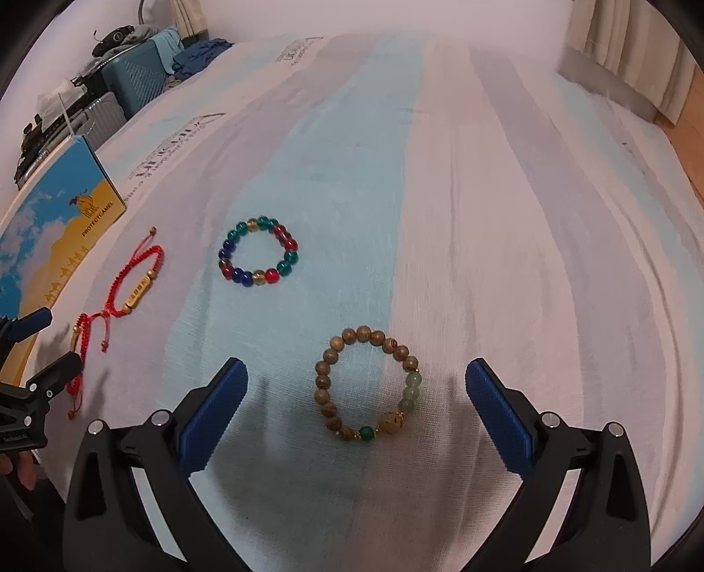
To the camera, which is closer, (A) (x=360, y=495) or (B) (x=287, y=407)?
(A) (x=360, y=495)

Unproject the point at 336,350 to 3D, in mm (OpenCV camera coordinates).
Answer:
(-12, 35, 146)

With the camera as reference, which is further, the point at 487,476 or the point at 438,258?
the point at 438,258

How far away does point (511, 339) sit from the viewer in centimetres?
15.0

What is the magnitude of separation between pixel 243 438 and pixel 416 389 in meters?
0.100

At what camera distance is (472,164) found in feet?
0.842

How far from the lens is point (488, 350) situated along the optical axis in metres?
0.148

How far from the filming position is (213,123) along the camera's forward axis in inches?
13.59

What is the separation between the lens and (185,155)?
0.946 feet

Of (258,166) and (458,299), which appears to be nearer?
(458,299)

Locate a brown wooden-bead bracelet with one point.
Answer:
(368,383)

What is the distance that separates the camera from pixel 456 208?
0.699ft

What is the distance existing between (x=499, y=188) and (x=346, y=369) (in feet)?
0.739

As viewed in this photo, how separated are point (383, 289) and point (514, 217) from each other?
14.5cm

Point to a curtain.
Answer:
(625,66)

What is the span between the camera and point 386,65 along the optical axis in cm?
47.6

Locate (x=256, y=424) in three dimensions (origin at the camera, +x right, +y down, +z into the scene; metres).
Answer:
(-0.057, 0.077, 0.130)

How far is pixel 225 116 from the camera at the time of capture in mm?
355

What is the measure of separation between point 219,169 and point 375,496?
327mm
